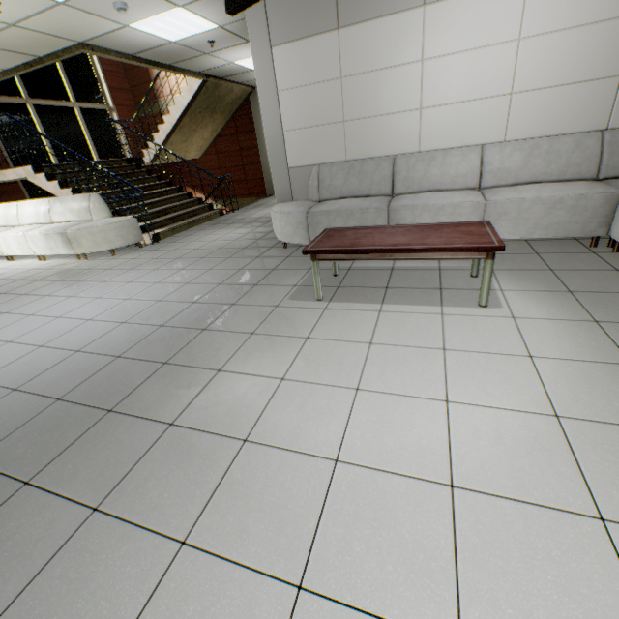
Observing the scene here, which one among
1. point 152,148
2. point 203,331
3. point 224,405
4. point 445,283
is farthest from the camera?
point 152,148

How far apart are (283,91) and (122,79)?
10404 mm

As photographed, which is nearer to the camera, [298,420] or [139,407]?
[298,420]

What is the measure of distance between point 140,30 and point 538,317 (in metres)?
6.74

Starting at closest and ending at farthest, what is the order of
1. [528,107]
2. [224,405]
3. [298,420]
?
[298,420], [224,405], [528,107]

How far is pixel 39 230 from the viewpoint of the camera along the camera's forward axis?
231 inches

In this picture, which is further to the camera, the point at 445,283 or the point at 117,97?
the point at 117,97

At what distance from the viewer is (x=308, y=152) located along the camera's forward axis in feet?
15.3

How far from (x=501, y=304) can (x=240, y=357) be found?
2160mm

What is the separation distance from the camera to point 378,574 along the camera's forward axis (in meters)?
1.07

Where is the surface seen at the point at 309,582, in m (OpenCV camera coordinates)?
(0.00, 0.95, 1.07)

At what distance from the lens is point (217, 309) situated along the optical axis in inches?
124

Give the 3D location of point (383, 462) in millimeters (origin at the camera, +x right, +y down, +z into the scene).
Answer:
(343, 711, 1435)

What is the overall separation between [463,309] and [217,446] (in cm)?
212

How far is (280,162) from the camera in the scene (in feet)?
15.8

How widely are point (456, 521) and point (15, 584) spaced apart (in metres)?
1.69

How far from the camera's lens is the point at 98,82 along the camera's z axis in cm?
1035

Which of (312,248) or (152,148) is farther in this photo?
(152,148)

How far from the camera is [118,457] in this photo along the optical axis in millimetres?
1648

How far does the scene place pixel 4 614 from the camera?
43.3 inches

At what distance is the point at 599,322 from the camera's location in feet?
7.13

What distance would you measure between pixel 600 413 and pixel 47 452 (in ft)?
9.61

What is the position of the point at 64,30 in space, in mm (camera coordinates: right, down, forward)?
(-3562, -4054, 4496)
